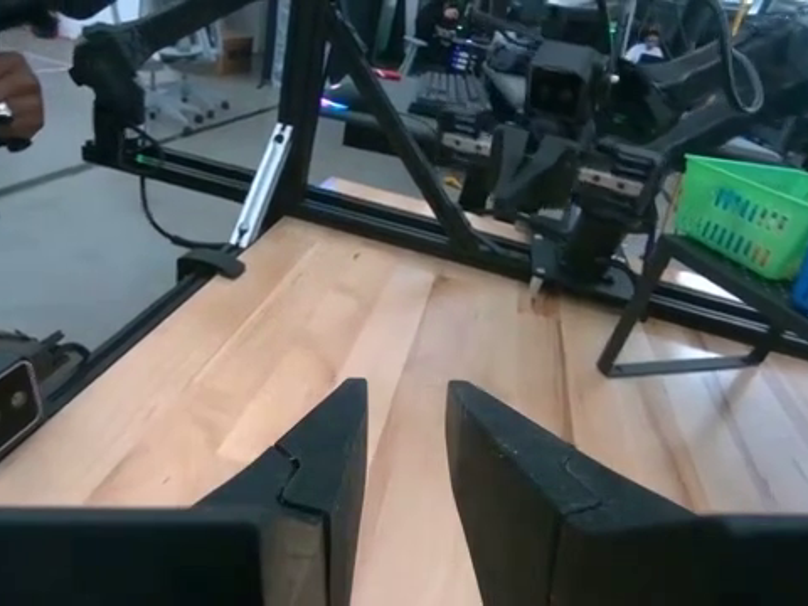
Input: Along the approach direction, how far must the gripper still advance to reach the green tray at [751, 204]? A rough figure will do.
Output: 11 inches
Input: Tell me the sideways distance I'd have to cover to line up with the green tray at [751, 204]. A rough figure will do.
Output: Right by 10 inches
